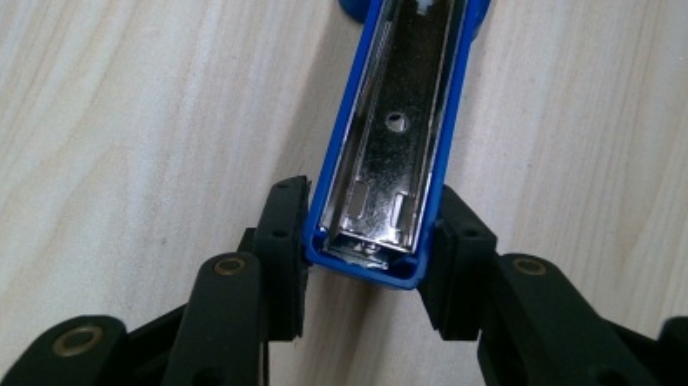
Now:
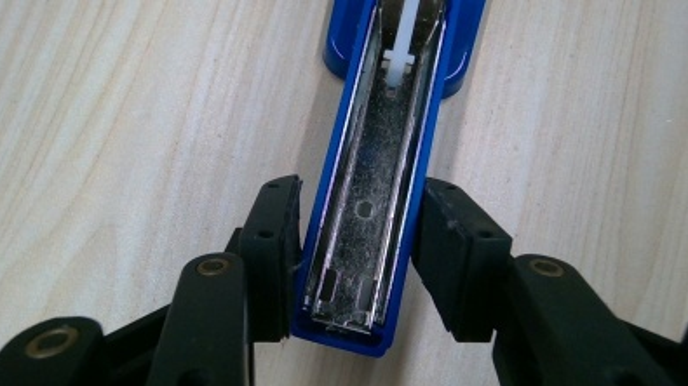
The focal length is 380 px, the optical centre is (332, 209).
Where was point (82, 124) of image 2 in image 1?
[86, 40]
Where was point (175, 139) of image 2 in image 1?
[187, 60]
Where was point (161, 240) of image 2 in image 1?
[174, 163]
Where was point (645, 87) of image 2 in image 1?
[659, 24]
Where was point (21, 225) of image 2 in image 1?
[25, 145]
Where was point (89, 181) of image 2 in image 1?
[96, 101]
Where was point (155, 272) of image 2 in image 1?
[170, 195]
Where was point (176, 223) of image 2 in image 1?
[190, 146]
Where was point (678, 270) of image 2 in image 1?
[676, 202]
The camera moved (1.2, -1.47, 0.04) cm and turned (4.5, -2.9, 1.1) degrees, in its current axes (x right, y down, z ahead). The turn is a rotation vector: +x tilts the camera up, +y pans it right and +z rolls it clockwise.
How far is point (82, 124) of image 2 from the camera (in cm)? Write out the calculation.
Match in image 1: (86, 40)
Lens distortion: small
Without the rotation = (86, 40) rotated by (-4.5, 2.9, -1.1) degrees = (117, 83)
Disparity in y = 83 − 124 = -41 px
Pixels from centre = 83 − 209 = -126 px
Depth = (focal length × move down − pixels from centre × move ahead) / disparity = (380 × (-1.47) − (-126) × 0.04) / (-41) = (-558.6 − (-5.04)) / (-41) = -553.56 / (-41) = 13.5 cm
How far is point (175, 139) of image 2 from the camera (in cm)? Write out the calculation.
Match in image 1: (187, 60)
Lens distortion: small
Without the rotation = (187, 60) rotated by (-4.5, 2.9, -1.1) degrees = (210, 98)
Disparity in y = 98 − 139 = -41 px
Pixels from centre = 98 − 209 = -111 px
Depth = (focal length × move down − pixels from centre × move ahead) / disparity = (380 × (-1.47) − (-111) × 0.04) / (-41) = (-558.6 − (-4.44)) / (-41) = -554.16 / (-41) = 13.5 cm
